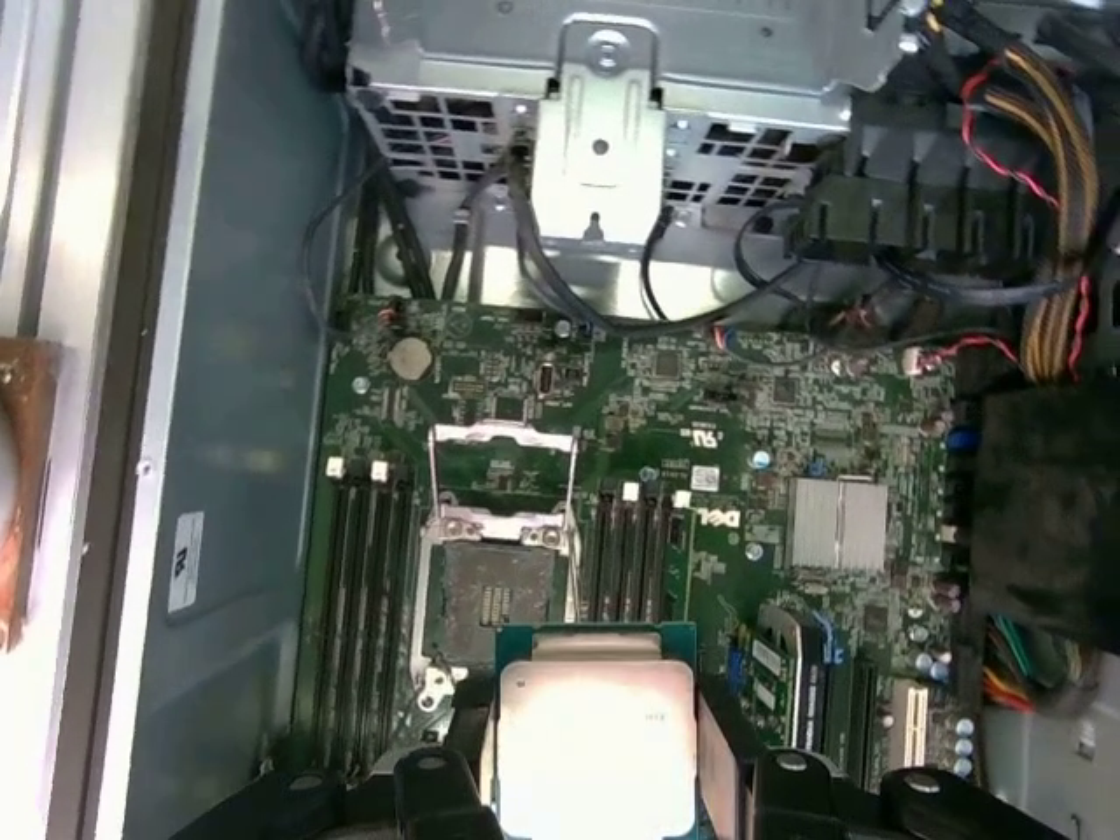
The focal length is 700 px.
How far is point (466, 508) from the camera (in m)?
0.322
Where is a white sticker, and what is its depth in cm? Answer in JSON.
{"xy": [188, 529], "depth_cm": 21.8}
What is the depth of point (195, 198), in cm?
18.6
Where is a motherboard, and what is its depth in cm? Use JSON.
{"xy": [527, 468], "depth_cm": 33.2}
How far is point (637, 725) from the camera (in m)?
0.146
